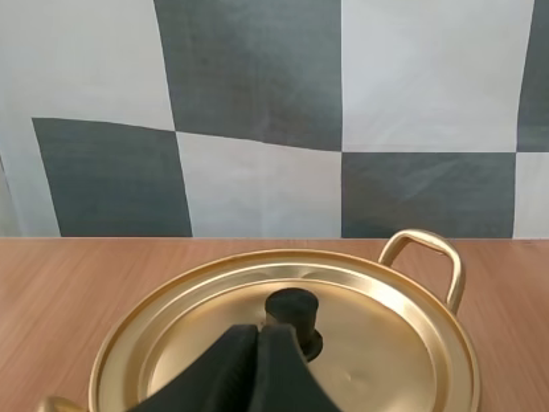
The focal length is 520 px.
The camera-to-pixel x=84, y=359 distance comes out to 13.3 in.
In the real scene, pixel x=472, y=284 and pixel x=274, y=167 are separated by 7.8 in, point to point.
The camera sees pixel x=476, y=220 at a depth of 17.7 in.
